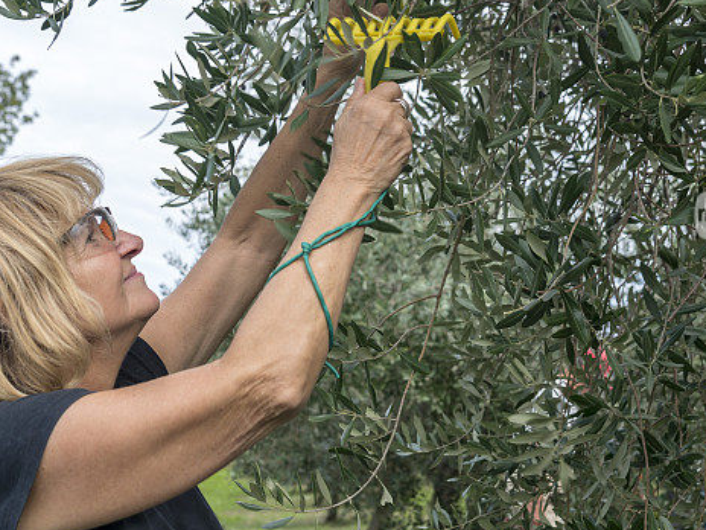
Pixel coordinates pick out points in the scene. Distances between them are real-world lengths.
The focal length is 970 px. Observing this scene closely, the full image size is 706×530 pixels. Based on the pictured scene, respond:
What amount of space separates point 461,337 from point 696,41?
3.22 feet

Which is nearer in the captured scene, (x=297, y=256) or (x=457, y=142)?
(x=297, y=256)

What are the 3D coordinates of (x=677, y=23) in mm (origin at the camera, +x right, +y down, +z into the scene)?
(640, -475, 1858)

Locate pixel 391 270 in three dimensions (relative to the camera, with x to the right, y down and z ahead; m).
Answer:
(0.31, 0.04, 7.77)

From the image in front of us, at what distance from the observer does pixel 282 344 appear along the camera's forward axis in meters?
1.57

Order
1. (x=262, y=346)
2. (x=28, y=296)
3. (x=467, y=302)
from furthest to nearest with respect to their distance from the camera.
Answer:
(x=467, y=302) → (x=28, y=296) → (x=262, y=346)

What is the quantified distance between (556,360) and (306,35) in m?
0.85

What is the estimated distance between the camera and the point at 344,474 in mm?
1843

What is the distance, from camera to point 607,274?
5.98ft

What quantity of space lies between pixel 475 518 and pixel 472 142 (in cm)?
80

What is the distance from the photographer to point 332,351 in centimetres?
191

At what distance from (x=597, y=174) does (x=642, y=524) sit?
68 cm

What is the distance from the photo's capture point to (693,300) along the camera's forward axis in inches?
83.4

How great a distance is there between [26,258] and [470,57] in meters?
0.96

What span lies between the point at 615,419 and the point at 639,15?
74cm

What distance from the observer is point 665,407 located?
2.12 m

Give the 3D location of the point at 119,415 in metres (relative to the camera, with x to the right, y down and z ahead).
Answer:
(-0.37, 0.24, 1.59)

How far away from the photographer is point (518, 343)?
183 centimetres

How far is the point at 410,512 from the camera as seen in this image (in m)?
9.90

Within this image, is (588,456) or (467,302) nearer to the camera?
(588,456)

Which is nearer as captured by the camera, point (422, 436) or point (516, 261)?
point (516, 261)

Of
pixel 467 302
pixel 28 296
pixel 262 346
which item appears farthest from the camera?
pixel 467 302

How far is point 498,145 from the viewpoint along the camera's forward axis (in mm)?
1704
